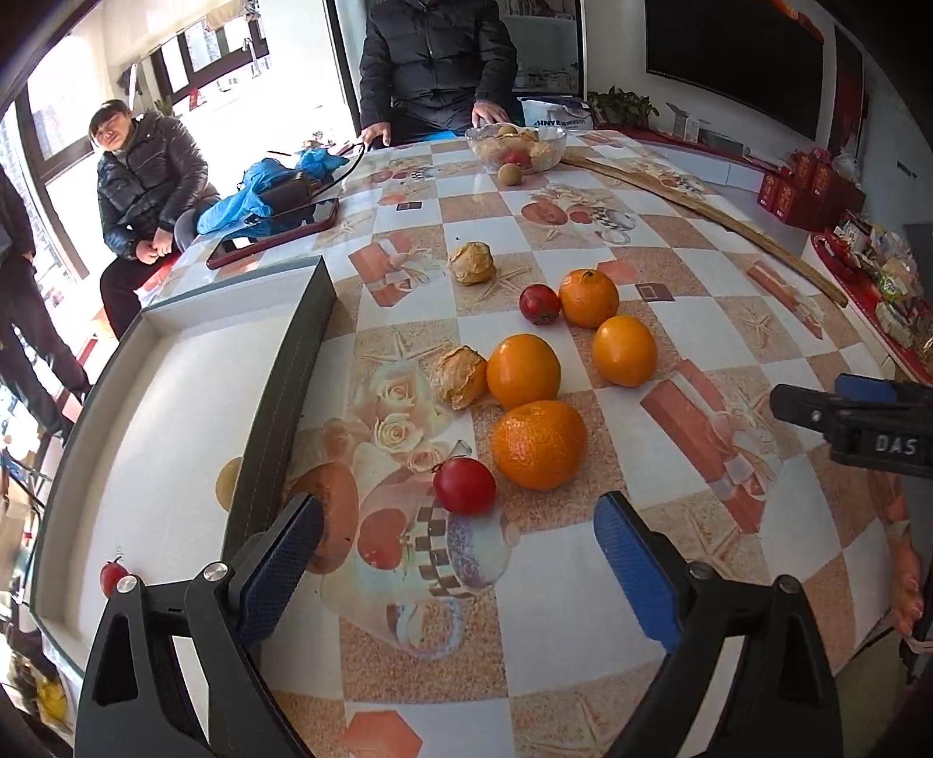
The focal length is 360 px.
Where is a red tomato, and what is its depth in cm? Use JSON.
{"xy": [463, 484], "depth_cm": 13.1}
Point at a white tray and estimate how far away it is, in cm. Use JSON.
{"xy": [174, 408], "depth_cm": 19.4}
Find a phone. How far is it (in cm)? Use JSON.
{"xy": [274, 231], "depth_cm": 32.7}
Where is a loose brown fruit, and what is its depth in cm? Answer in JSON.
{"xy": [511, 173], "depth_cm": 32.5}
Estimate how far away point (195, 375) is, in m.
0.21
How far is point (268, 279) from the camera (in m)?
0.23
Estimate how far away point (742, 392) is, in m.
0.16
